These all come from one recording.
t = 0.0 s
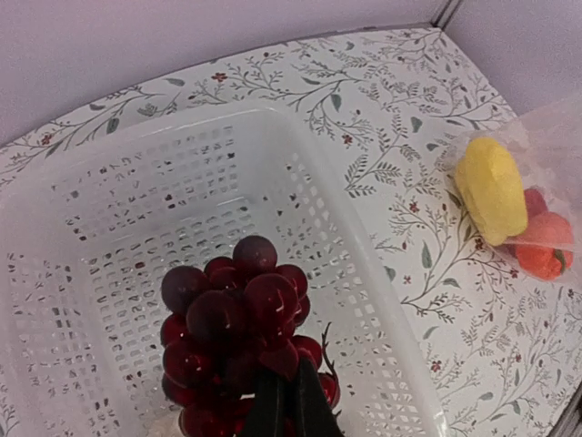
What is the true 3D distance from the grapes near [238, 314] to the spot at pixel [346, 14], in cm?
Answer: 51 cm
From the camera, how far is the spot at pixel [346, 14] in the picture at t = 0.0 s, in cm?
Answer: 44 cm
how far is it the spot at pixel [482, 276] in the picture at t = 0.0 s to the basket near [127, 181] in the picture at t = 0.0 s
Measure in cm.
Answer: 40 cm
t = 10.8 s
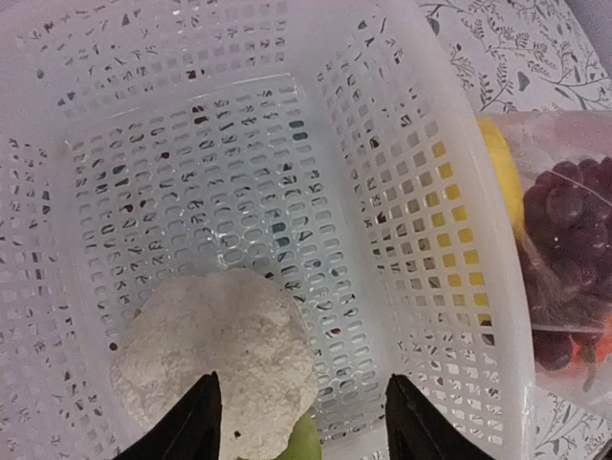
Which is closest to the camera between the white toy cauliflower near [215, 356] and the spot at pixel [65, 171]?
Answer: The white toy cauliflower near [215, 356]
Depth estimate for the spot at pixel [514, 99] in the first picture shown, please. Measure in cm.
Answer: 50 cm
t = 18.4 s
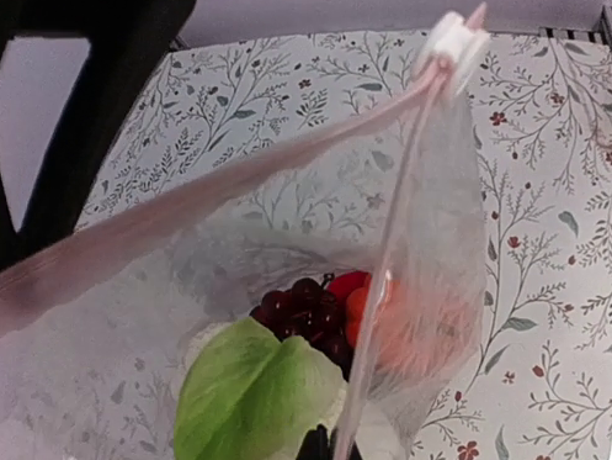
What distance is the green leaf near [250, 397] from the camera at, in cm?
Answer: 18 cm
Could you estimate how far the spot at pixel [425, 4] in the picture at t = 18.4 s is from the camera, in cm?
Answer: 52 cm
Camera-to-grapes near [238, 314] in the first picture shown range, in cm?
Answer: 9 cm
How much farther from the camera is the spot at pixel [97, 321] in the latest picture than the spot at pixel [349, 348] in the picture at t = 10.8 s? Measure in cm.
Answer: 23 cm
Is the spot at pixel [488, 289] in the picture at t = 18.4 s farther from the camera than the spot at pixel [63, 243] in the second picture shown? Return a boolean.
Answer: True
